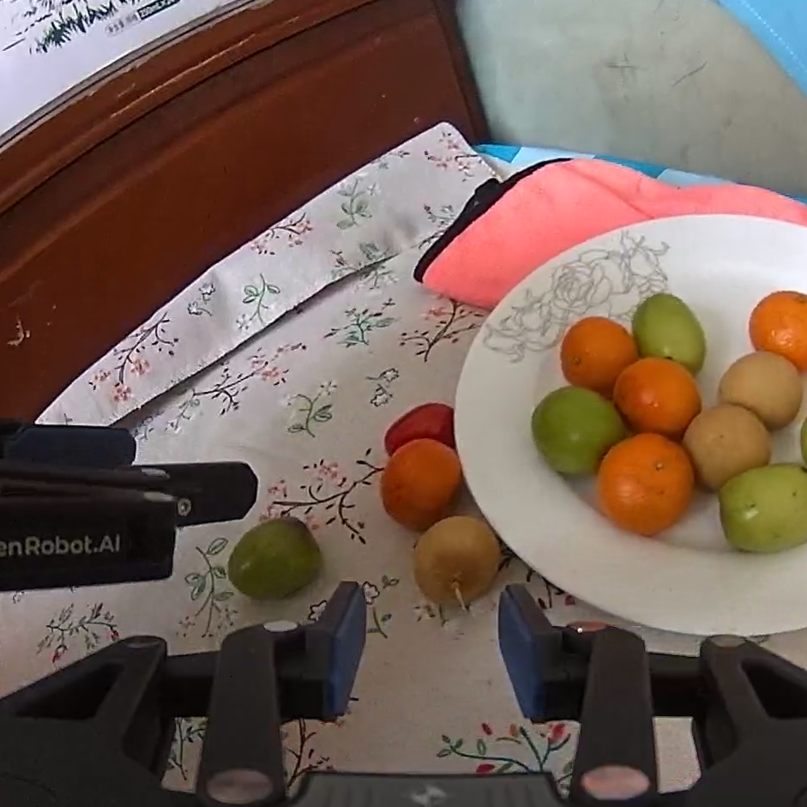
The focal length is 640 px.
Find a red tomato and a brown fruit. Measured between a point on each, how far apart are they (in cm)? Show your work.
Red tomato: pixel (423, 423), depth ≈ 24.8 cm
Brown fruit: pixel (457, 558), depth ≈ 19.6 cm
Difference across the image ≈ 4.5 cm
Depth difference = 24.8 − 19.6 = 5.2 cm
Distance = √(difference across the image² + depth difference²) = √(4.5² + 5.2²) = 6.9 cm
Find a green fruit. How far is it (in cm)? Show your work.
Position in the image: (274, 558)
Edge pixels: (253, 527), (294, 595)
Apparent span = √((294 − 253)² + (595 − 527)²) = 79 px
Real span ≈ 2.9 cm
Depth = focal length × real span / apparent span = 640 × 2.9 / 79 = 23.5 cm
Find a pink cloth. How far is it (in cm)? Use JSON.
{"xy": [607, 215], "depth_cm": 29.8}
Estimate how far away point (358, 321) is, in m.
0.346
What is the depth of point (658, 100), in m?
0.355
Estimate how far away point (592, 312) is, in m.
0.268
